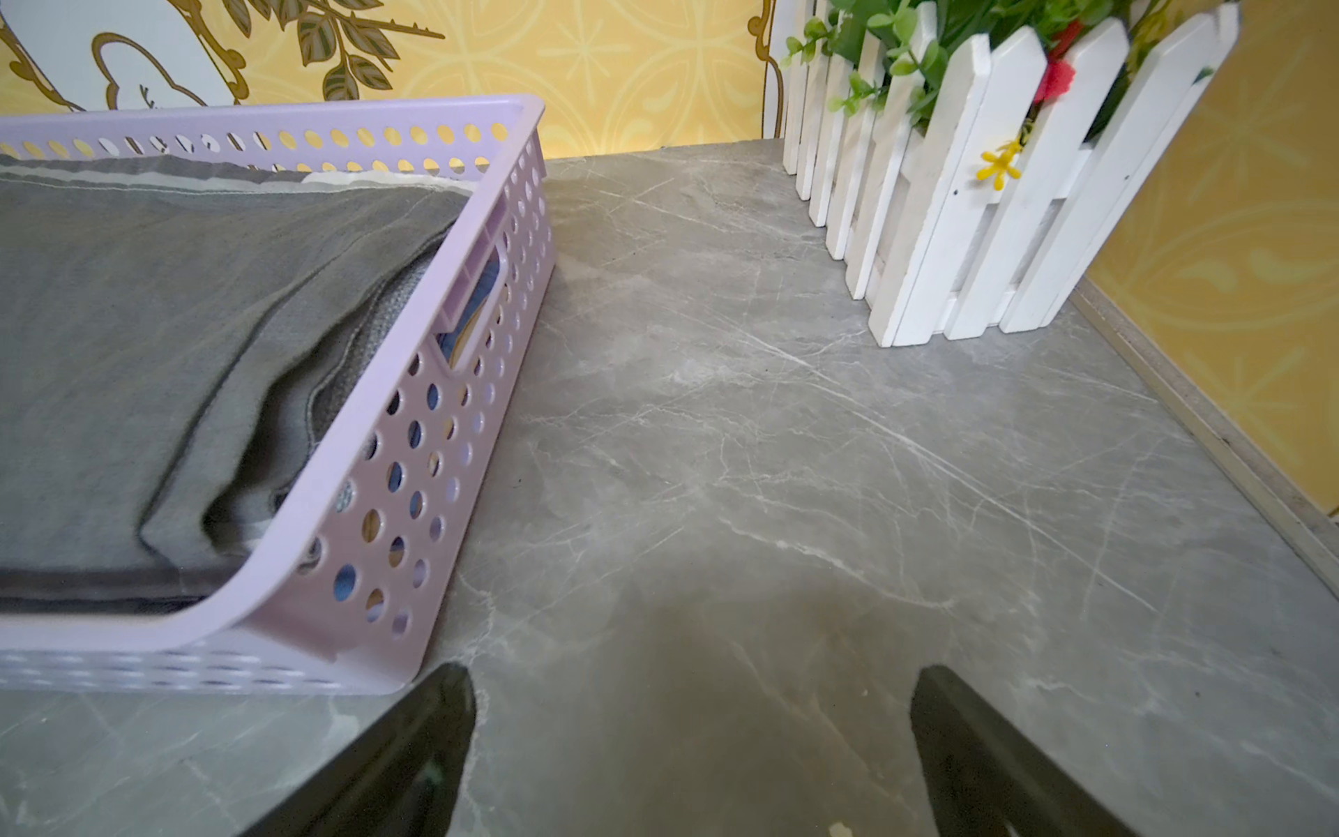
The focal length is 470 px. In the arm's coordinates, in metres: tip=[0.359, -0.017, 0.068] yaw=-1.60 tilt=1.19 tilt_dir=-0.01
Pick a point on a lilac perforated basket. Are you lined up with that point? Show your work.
Lilac perforated basket: pixel (323, 614)
Spot straight below the gripper: (689, 748)
Error right in the picture: about -0.084 m
Error up in the picture: about 0.015 m
Picture right, in the arm's axes = (cos(yaw), sin(yaw)) = (cos(-1.60), sin(-1.60)) = (-0.029, -1.000)
Picture up, in the arm's axes = (-sin(yaw), cos(yaw)) = (1.000, -0.029)
Move = error right * picture right + error up * picture up = -0.084 * (-0.029, -1.000) + 0.015 * (1.000, -0.029) = (0.017, 0.084) m
Goal = tip + move = (0.359, -0.017) + (0.017, 0.084) = (0.376, 0.067) m
Length of the move = sqrt(0.017^2 + 0.084^2) = 0.086 m
Lined up (within 0.02 m)? 0.086 >= 0.02, so no
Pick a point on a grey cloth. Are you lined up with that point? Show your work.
Grey cloth: pixel (183, 277)
Spot straight below the gripper: (689, 748)
Error right in the picture: about -0.186 m
Error up in the picture: about 0.124 m
Picture right, in the arm's axes = (cos(yaw), sin(yaw)) = (cos(-1.60), sin(-1.60)) = (-0.029, -1.000)
Picture up, in the arm's axes = (-sin(yaw), cos(yaw)) = (1.000, -0.029)
Move = error right * picture right + error up * picture up = -0.186 * (-0.029, -1.000) + 0.124 * (1.000, -0.029) = (0.129, 0.182) m
Goal = tip + move = (0.359, -0.017) + (0.129, 0.182) = (0.488, 0.165) m
Length of the move = sqrt(0.129^2 + 0.182^2) = 0.223 m
Lined up (within 0.02 m)? 0.223 >= 0.02, so no
